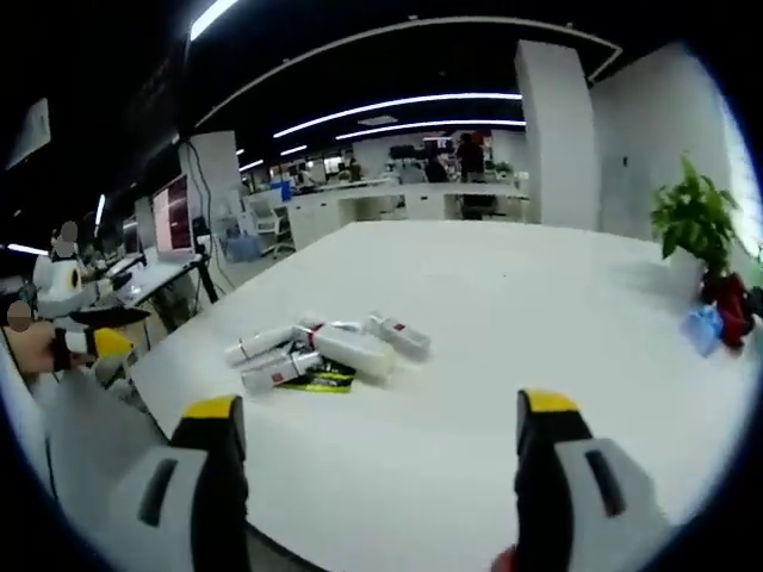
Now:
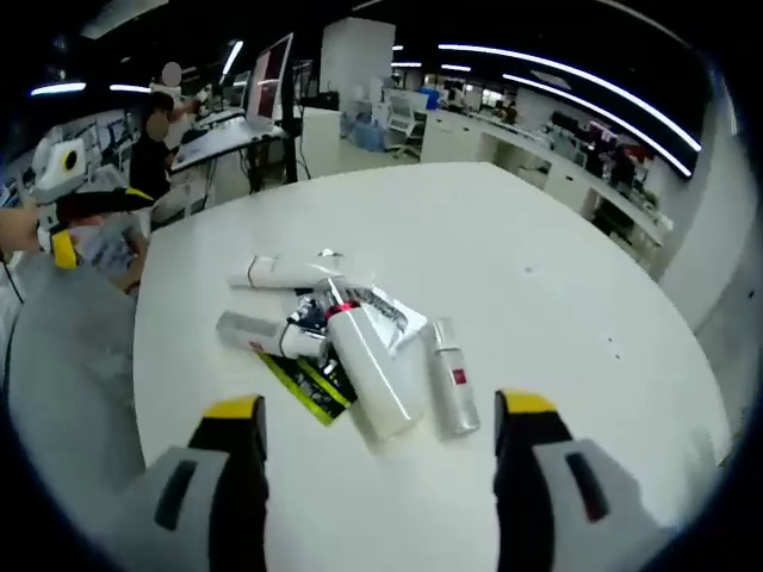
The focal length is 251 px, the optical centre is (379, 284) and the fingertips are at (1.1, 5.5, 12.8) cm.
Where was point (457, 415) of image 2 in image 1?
[410, 343]
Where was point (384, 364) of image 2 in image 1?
[357, 342]
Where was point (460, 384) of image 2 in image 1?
[401, 329]
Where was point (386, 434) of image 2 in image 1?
[385, 375]
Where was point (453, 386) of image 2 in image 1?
[398, 332]
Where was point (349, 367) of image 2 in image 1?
[340, 357]
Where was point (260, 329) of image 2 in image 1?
[276, 363]
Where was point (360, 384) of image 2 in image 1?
[351, 361]
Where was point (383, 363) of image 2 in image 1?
[356, 343]
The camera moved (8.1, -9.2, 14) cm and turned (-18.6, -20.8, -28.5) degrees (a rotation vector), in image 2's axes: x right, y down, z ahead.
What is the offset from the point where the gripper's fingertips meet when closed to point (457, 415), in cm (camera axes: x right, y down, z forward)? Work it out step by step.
Same point in image 1: (410, 343)
Lens distortion: too large to triangulate
Depth: about 18.0 cm
Right of the camera: about 6.4 cm
Down from the camera: about 10.9 cm
Offset = (right, down, depth) - fingertips = (6.4, 10.9, 18.0) - (1.1, 5.5, 12.8) = (5.3, 5.4, 5.2) cm
Between the fingers? no
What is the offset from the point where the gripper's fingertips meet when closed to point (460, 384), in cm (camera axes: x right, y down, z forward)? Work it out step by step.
Same point in image 1: (401, 329)
Lens distortion: too large to triangulate
Depth: about 19.9 cm
Right of the camera: about 7.1 cm
Down from the camera: about 8.8 cm
Offset = (right, down, depth) - fingertips = (7.1, 8.8, 19.9) - (1.1, 5.5, 12.8) = (6.0, 3.3, 7.1) cm
Between the fingers? no
